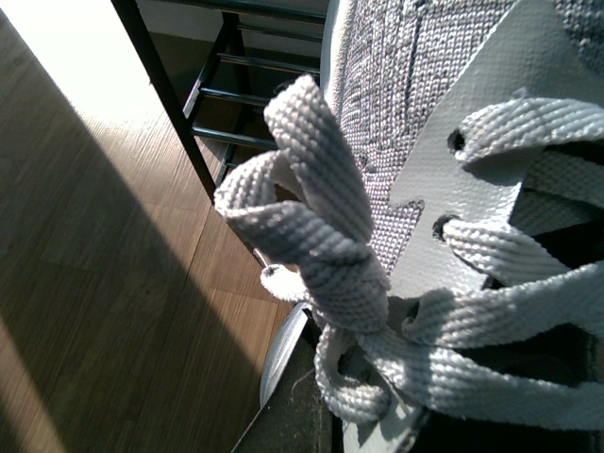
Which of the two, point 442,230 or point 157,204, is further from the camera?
point 157,204

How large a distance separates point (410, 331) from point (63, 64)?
96.6 centimetres

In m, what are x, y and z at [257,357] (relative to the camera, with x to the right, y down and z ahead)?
(-0.066, 0.185, 0.556)

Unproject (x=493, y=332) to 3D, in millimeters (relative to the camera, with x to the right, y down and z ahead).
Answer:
(32, 17, 63)

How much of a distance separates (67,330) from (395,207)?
2.069 feet

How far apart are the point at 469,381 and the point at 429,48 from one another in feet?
0.216

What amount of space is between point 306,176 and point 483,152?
33mm

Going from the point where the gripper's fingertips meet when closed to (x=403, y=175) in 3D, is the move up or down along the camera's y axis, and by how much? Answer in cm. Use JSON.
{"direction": "up", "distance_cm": 3.4}

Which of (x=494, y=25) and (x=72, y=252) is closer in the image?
(x=494, y=25)

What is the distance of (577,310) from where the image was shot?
63mm

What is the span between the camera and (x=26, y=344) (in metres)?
0.559

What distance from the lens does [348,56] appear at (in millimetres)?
110

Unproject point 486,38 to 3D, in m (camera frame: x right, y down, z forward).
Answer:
(0.036, -0.037, 0.072)

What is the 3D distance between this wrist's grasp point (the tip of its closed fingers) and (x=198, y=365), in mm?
509

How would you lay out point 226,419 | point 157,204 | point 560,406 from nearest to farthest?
point 560,406, point 226,419, point 157,204

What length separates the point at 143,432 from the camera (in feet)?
1.682

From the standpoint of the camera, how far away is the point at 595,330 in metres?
0.064

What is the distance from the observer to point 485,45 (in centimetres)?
7.2

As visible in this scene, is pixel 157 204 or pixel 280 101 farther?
pixel 157 204

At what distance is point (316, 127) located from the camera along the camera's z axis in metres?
0.064

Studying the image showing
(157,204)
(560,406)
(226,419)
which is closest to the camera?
(560,406)

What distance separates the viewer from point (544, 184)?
0.069 meters

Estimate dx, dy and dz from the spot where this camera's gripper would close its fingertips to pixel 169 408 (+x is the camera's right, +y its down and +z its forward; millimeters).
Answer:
(-195, 227, 426)

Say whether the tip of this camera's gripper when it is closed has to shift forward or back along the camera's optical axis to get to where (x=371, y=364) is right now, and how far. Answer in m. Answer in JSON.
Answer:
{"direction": "back", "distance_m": 0.032}

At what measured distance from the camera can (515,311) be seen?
0.062 meters

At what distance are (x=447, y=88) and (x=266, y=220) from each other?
47mm

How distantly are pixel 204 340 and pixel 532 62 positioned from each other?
566mm
